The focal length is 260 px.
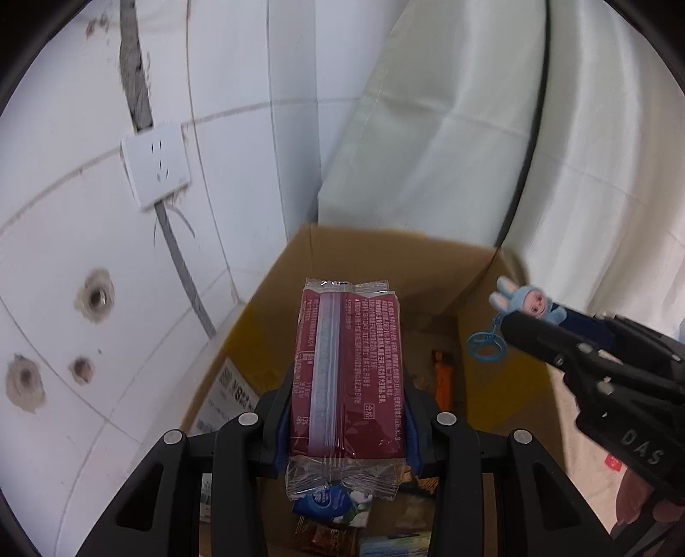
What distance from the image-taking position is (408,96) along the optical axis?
18.8cm

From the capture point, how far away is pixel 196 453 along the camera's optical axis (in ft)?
0.207

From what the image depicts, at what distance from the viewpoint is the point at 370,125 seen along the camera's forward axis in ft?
0.759

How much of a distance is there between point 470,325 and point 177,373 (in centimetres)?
42.3

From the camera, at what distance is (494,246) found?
330 millimetres

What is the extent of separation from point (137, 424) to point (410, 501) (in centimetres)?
35.8

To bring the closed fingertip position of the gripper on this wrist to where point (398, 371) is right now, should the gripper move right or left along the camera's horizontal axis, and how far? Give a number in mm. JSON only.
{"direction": "right", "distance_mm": 19}

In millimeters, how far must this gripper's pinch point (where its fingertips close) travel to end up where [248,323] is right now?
117

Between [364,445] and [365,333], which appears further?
[365,333]

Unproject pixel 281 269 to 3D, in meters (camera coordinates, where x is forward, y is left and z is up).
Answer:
(0.265, 0.068, 0.030)

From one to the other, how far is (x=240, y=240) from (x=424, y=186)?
26.9 cm

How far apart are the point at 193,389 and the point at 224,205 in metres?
0.273

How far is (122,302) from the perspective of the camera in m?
0.222

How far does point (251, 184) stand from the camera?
0.294 metres

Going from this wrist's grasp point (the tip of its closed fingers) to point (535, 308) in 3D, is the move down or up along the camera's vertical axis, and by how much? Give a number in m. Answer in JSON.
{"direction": "up", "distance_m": 0.029}

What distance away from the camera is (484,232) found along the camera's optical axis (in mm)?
306

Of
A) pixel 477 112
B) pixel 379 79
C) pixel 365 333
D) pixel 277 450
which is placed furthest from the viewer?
pixel 379 79

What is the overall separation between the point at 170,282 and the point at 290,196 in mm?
199

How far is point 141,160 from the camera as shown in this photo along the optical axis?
195mm

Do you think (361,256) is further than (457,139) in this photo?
Yes

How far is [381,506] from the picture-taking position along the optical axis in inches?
8.25

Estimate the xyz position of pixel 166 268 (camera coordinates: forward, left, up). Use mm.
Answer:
(285, 236, 39)

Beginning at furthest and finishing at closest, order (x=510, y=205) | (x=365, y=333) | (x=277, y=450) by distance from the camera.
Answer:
(x=510, y=205)
(x=365, y=333)
(x=277, y=450)

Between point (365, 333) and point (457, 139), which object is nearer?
point (365, 333)

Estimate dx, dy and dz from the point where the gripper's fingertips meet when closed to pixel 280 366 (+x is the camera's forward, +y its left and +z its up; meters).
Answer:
(0.136, 0.071, -0.037)

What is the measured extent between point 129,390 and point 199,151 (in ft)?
1.087

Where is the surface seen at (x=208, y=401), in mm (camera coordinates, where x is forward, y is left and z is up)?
(158, 98, -73)
